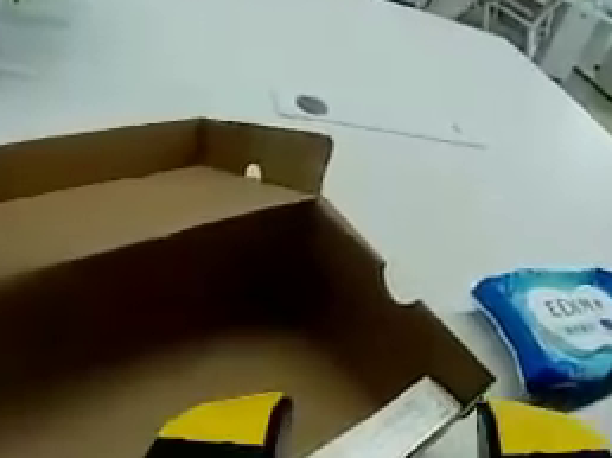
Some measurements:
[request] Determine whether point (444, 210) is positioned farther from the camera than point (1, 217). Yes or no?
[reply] yes
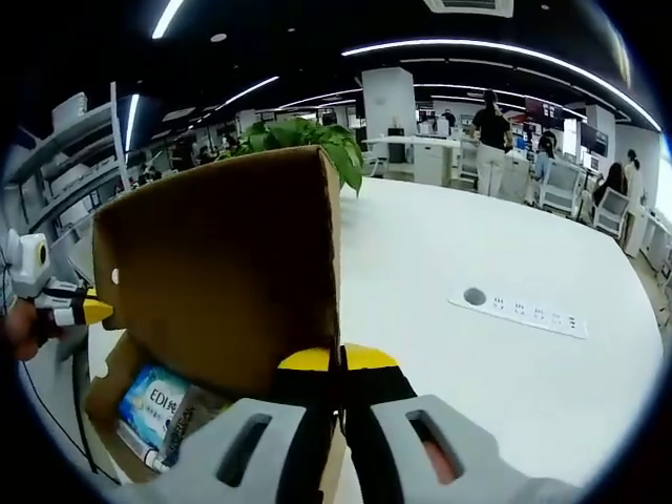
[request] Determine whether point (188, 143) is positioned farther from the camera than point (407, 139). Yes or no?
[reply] yes
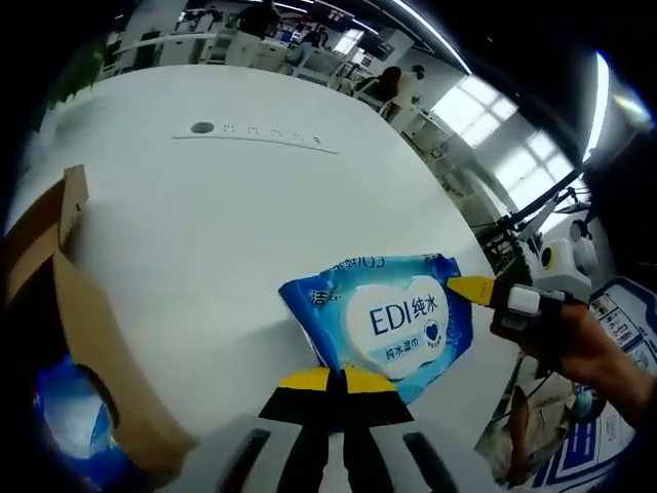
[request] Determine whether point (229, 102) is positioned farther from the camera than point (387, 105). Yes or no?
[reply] no
